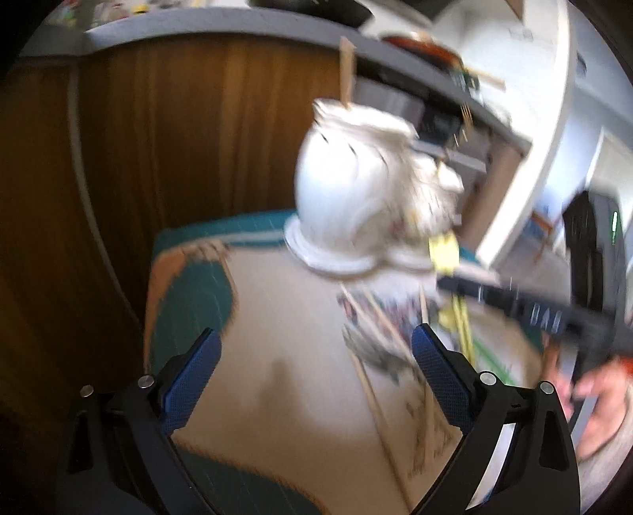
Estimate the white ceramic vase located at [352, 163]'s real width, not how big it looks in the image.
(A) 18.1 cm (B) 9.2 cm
B
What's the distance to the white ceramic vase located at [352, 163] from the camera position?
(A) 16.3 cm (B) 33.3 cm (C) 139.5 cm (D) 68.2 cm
A
